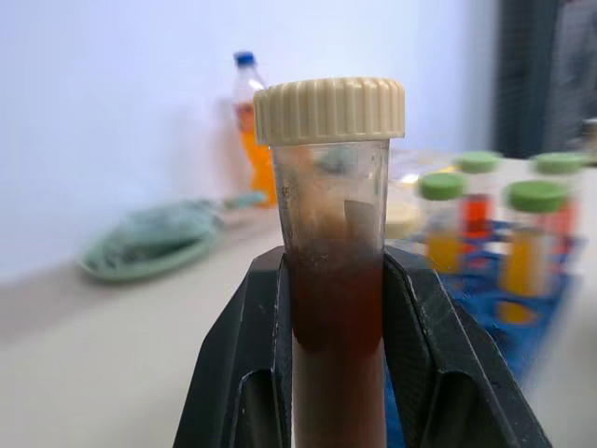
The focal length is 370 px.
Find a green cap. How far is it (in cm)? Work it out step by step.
Location: (438, 186)
Edges: (419, 186), (464, 186)
Apparent size = 464 - 419 = 45 px
Physical size ≈ 3.3 cm
Distance from the camera = focal length · physical size / apparent size = 370 · 3.3 / 45 = 27.1 cm
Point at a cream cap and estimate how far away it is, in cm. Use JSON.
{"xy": [332, 109], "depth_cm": 6.8}
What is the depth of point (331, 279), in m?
0.080
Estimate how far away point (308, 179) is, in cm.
7.6
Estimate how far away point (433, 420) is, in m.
0.061
